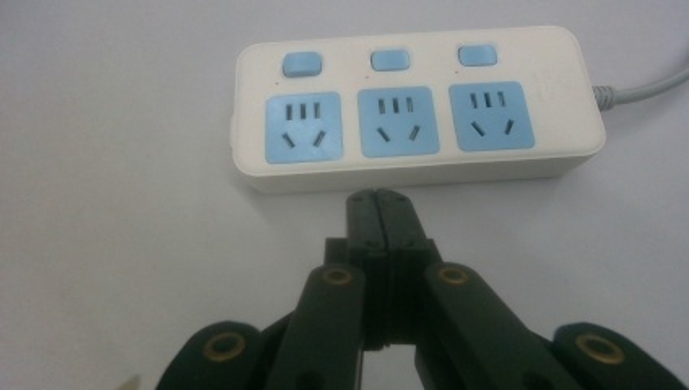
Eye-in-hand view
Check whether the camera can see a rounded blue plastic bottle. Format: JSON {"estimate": false}
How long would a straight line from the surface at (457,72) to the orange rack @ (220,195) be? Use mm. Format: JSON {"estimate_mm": null}
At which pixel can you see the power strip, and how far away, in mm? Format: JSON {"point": [407, 73], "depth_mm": 166}
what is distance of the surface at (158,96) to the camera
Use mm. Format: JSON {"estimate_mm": 198}
